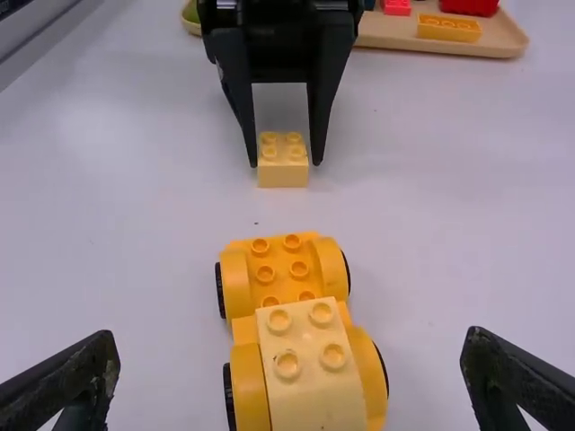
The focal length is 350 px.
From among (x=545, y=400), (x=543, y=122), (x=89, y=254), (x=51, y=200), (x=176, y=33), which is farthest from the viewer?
(x=176, y=33)

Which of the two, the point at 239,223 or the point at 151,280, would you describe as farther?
the point at 239,223

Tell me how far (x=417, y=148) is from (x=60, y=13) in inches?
15.12

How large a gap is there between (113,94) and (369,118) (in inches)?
8.49

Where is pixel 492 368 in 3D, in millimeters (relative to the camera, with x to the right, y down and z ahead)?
(47, 34, 80)

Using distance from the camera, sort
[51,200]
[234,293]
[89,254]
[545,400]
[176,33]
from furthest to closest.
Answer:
[176,33], [51,200], [89,254], [234,293], [545,400]

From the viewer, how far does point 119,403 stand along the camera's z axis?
14.5 cm

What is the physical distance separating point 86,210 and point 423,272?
20.0 cm

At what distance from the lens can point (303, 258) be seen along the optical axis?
17.0 cm

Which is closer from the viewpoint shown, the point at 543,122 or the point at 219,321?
the point at 219,321

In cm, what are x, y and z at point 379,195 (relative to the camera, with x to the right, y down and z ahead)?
(6.0, -1.6, 23.1)

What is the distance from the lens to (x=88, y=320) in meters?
0.168

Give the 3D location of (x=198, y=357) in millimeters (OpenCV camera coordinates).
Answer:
(-41, 63, 159)

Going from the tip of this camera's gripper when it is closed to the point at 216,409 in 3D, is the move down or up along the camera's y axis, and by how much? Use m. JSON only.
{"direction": "down", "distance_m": 0.044}

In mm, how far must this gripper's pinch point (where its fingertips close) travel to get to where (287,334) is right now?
33

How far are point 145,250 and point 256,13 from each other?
0.490 ft

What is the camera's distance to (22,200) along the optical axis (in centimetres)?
21.5

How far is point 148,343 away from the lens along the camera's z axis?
162 mm

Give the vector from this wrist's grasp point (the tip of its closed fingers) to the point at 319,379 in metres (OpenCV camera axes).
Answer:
(0.010, 0.019, 0.023)

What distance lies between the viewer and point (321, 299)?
0.136m

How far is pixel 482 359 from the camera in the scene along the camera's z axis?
0.085 m

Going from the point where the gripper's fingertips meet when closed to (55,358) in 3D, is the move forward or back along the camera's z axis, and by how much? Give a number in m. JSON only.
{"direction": "back", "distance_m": 0.020}

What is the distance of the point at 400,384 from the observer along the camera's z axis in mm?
155

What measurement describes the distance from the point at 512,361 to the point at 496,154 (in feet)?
0.773

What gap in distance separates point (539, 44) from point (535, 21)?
0.254 ft

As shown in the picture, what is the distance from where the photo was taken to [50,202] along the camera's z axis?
0.215m
